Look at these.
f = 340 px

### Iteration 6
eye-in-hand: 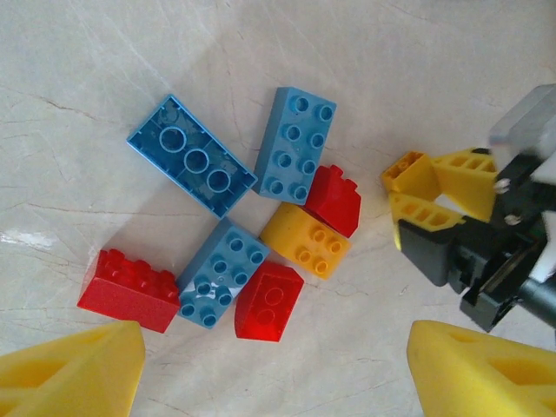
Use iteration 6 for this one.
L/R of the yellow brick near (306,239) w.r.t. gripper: Right.

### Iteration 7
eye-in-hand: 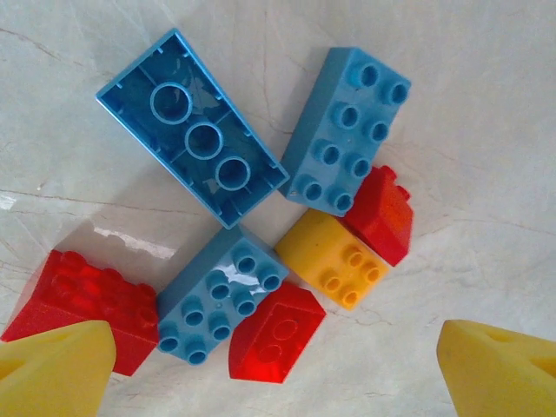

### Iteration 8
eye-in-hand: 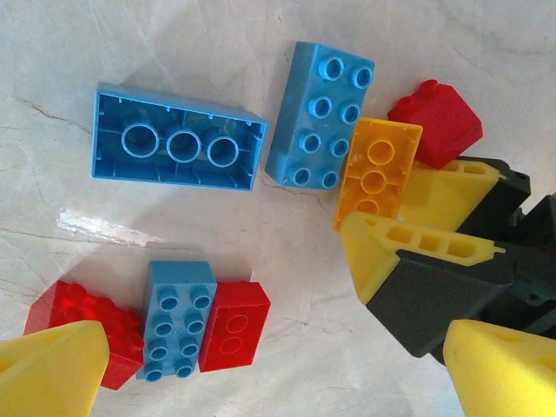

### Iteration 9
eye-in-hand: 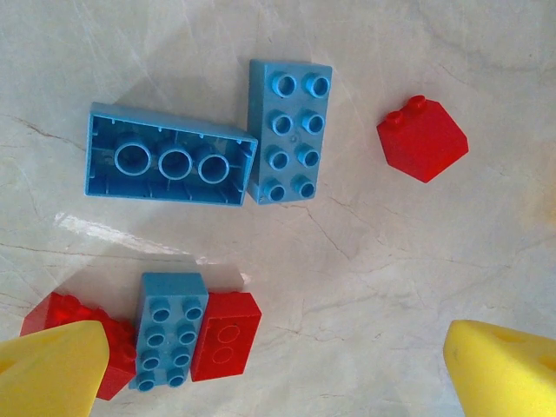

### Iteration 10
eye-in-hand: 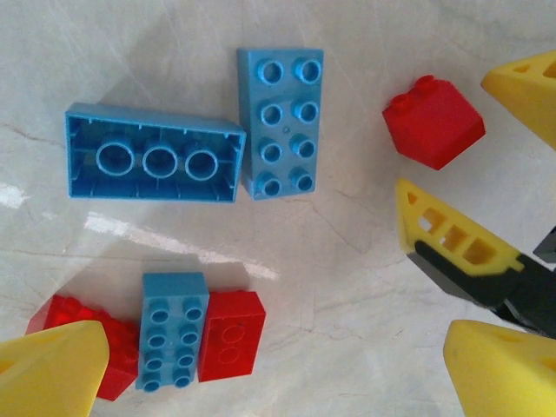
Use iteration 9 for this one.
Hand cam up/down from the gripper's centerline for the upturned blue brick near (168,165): Up.

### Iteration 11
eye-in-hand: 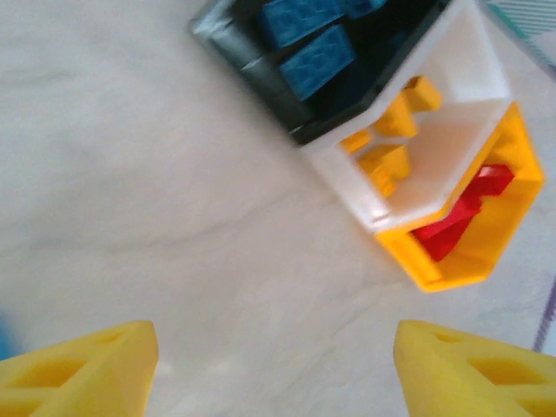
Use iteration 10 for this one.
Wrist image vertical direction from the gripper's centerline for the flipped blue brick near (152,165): Up.
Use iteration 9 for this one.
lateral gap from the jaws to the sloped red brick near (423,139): 8.0 centimeters right.
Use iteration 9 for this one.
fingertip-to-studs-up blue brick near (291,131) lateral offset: 0.8 centimeters right.
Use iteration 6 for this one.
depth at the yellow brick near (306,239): 22.0 centimeters.
